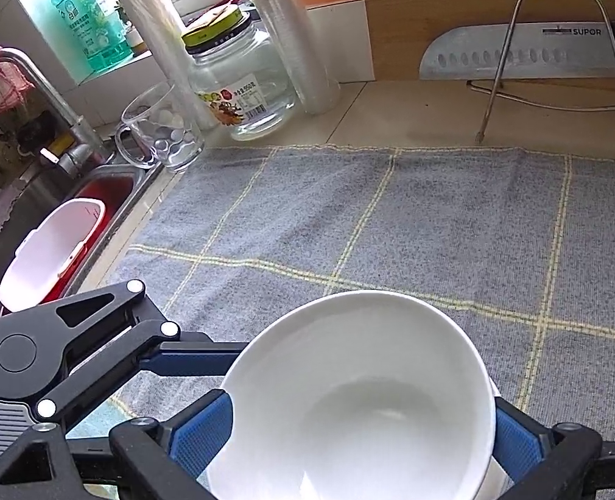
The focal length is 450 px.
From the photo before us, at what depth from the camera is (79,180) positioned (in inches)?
28.09

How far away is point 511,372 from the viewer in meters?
0.240

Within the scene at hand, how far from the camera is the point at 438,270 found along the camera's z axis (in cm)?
30.7

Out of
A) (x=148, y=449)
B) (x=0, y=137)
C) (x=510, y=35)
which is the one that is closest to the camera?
(x=148, y=449)

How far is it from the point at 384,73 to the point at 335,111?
0.116 metres

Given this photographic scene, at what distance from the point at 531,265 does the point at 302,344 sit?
0.193 m

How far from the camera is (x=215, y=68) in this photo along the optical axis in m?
0.473

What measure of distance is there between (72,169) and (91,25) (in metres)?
0.273

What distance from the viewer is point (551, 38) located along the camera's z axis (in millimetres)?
287

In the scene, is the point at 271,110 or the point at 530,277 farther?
the point at 271,110

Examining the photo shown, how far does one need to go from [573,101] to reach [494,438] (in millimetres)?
382

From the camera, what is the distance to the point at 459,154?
37.4 cm

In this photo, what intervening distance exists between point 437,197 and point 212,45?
295 mm

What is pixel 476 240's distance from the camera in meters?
0.310

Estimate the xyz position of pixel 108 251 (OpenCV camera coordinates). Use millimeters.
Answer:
(-243, -2, 517)

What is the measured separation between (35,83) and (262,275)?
1.806 ft

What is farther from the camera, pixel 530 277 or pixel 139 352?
pixel 530 277

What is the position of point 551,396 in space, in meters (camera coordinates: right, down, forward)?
(0.137, 0.082, 0.220)

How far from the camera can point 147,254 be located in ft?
1.531

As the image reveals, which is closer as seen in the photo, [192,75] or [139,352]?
[139,352]

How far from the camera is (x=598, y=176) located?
0.302 metres

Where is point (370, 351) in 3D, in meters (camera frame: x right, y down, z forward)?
(0.023, 0.037, 0.160)

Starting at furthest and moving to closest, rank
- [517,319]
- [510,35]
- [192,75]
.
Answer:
1. [192,75]
2. [510,35]
3. [517,319]
